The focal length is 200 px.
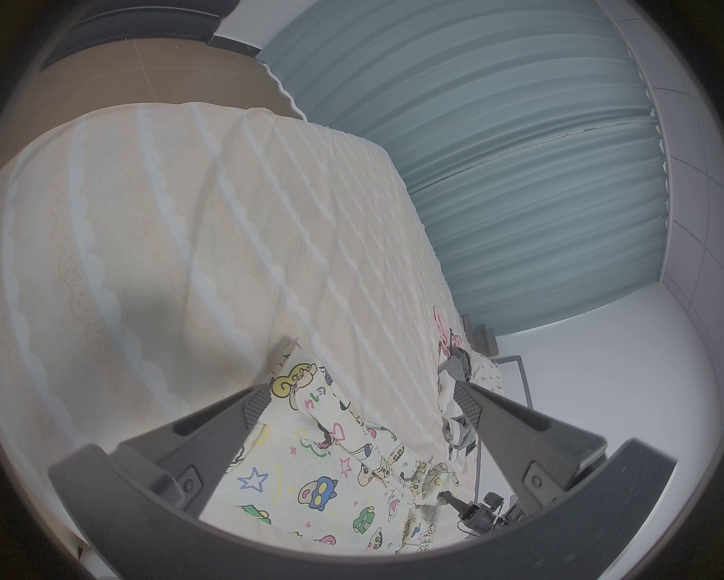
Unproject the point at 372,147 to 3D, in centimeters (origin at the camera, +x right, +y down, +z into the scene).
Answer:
(5.2, -65.0, 77.1)

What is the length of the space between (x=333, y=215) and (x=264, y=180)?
0.446 feet

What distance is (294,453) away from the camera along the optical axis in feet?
0.44

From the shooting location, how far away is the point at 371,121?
1065mm

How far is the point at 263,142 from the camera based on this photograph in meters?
0.23

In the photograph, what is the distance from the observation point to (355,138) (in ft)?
2.07

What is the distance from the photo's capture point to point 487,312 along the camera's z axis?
5.705 feet

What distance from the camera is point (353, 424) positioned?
0.625ft

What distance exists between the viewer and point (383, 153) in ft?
2.99

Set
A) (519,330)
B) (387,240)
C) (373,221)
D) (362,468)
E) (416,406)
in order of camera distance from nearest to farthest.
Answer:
(362,468) < (416,406) < (373,221) < (387,240) < (519,330)

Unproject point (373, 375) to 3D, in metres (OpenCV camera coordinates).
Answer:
(0.020, 0.139, 0.304)

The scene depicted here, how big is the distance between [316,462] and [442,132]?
5.100ft

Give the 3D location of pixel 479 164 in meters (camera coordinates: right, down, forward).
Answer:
(0.778, -0.823, 1.024)

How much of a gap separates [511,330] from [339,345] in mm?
2247

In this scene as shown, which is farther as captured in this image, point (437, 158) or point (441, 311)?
point (437, 158)

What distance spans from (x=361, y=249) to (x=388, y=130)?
47.91 inches

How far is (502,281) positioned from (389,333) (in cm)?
160.6

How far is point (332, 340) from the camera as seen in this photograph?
0.25 metres

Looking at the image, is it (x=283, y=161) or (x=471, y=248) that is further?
(x=471, y=248)

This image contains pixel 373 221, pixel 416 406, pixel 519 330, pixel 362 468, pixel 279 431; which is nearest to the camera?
pixel 279 431

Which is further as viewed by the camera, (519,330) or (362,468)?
(519,330)

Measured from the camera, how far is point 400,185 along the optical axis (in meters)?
0.96

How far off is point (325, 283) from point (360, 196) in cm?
30.8
